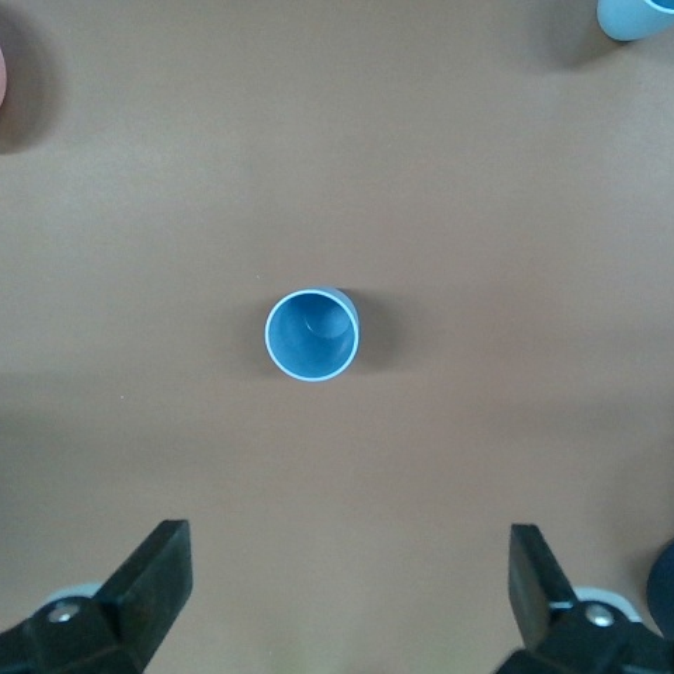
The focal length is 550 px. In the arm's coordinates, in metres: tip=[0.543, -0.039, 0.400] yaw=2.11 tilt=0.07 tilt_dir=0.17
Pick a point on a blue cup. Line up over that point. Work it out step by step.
Blue cup: pixel (313, 323)
Spot straight below the gripper: (386, 325)
Offset right in the picture ~ -0.074 m
Offset up in the picture ~ 0.003 m
Picture right, in the arm's axes = (cos(yaw), sin(yaw)) = (cos(2.11), sin(2.11)) = (-0.513, 0.858)
Picture up, in the arm's axes = (-sin(yaw), cos(yaw)) = (-0.858, -0.513)
Move = offset right * picture right + offset up * picture up = -0.074 * (-0.513, 0.858) + 0.003 * (-0.858, -0.513) = (0.035, -0.065) m
Goal = tip + move = (0.543, -0.039) + (0.035, -0.065) = (0.578, -0.104) m
Distance to move = sqrt(0.035**2 + (-0.065)**2) = 0.074 m
Lined up already (within 0.02 m)? 0.074 >= 0.02, so no
